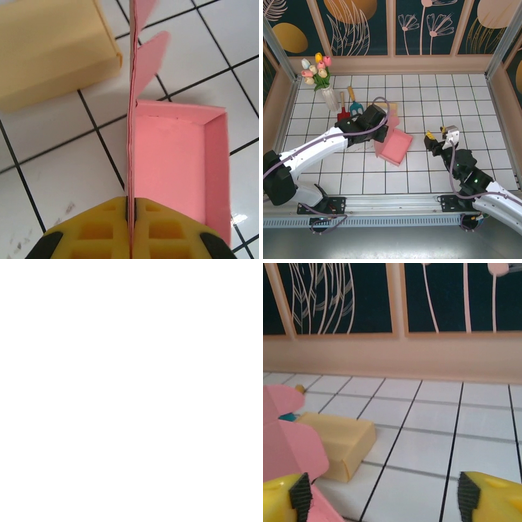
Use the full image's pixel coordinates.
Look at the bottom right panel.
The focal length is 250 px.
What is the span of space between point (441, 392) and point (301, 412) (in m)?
0.329

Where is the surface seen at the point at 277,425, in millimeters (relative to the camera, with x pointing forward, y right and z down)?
(261, -124, 36)

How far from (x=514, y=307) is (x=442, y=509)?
1.435 feet

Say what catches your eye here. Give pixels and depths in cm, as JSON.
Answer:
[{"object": "folded yellow box", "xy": [337, 442], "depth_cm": 39.9}]

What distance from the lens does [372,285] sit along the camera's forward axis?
602 mm

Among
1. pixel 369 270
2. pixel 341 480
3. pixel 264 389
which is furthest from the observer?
pixel 369 270

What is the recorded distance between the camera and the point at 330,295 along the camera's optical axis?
0.647 meters

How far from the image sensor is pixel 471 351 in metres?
0.610

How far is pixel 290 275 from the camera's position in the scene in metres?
0.652

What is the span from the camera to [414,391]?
0.602 metres

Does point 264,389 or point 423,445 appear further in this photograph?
point 423,445

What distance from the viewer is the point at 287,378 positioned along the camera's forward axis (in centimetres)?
74.2

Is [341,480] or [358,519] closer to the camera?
[358,519]

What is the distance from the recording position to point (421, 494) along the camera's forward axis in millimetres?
351

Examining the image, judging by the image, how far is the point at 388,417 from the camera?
1.695 feet

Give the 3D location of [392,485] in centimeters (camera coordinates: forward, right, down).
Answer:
(36.7, 0.0, 13.8)

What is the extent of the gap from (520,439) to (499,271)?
0.335 m

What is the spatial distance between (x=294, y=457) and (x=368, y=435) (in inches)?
6.25
